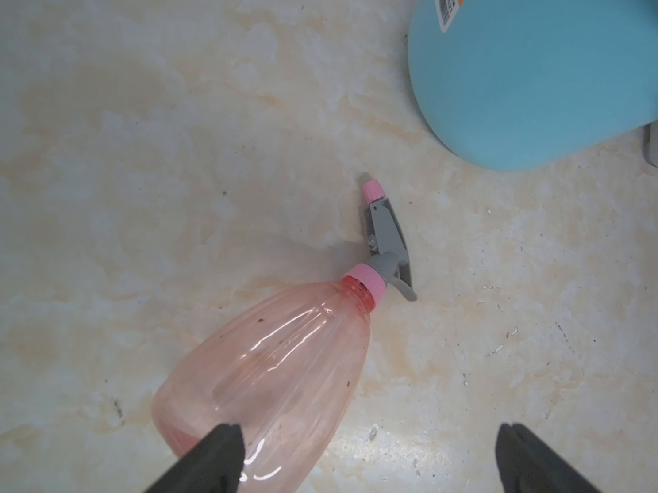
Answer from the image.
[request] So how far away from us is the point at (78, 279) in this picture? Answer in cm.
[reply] 20.0
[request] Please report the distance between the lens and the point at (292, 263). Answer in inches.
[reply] 8.7
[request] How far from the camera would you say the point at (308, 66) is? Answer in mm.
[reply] 237
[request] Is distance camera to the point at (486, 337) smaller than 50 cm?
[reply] yes
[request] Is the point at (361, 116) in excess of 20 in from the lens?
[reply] no
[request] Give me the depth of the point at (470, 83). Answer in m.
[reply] 0.179
